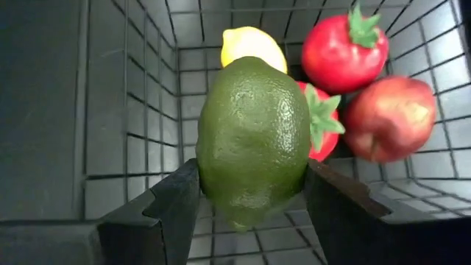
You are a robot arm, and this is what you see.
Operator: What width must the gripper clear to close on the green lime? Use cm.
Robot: 4.6 cm
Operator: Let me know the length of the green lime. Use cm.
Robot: around 7.6 cm
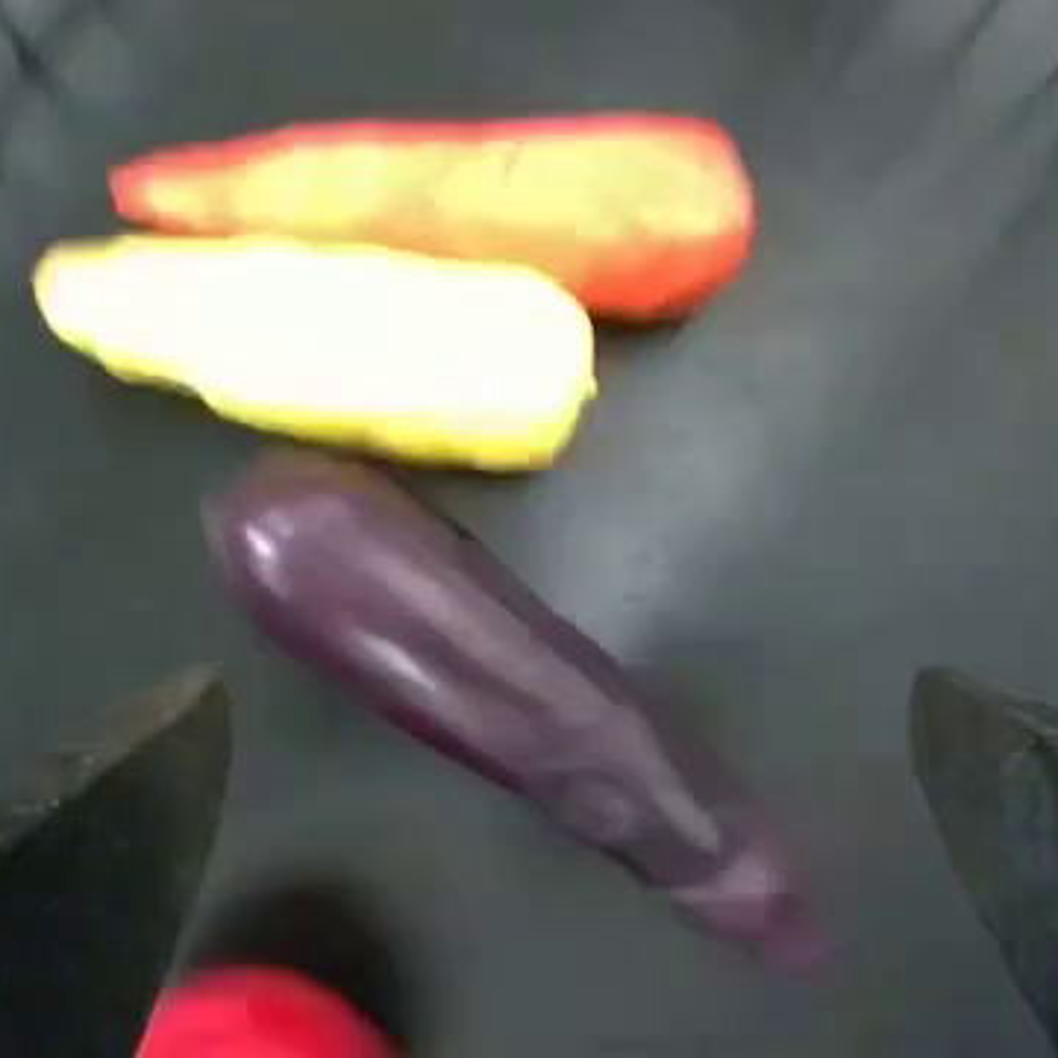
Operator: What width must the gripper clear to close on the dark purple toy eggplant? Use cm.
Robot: 3.6 cm
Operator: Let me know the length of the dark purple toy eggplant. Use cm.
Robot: around 14.8 cm
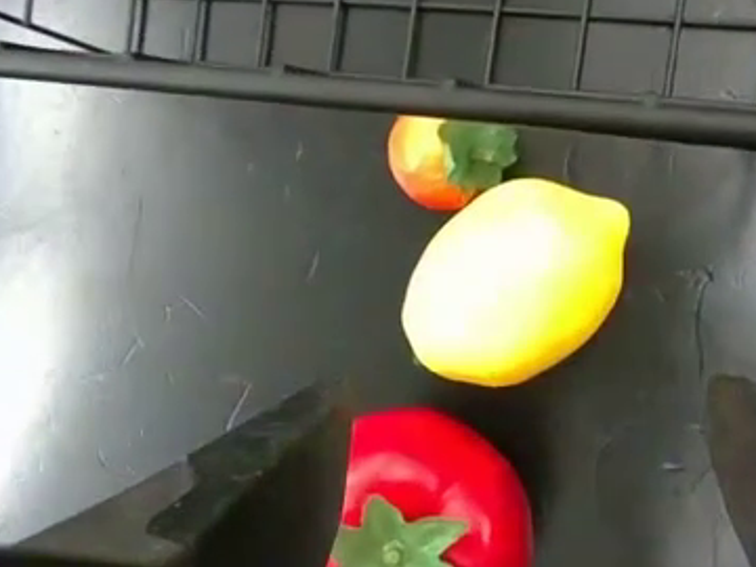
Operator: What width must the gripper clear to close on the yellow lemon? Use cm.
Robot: 5.3 cm
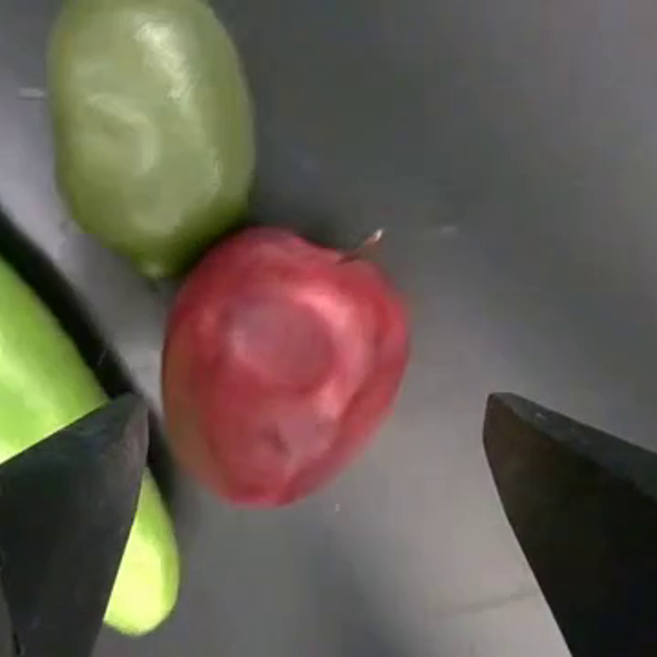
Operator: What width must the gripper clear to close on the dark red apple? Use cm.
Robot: 6.5 cm
